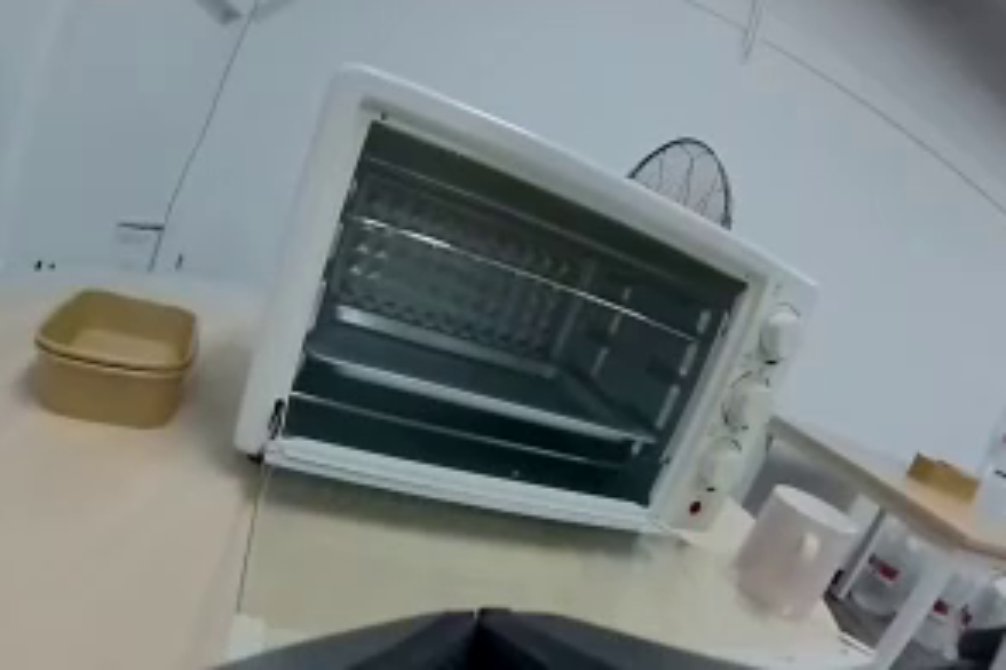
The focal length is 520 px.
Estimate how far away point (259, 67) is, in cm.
157.3
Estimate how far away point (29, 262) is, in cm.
108.7
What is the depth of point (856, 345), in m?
1.952
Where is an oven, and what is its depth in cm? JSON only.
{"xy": [537, 335], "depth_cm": 61.3}
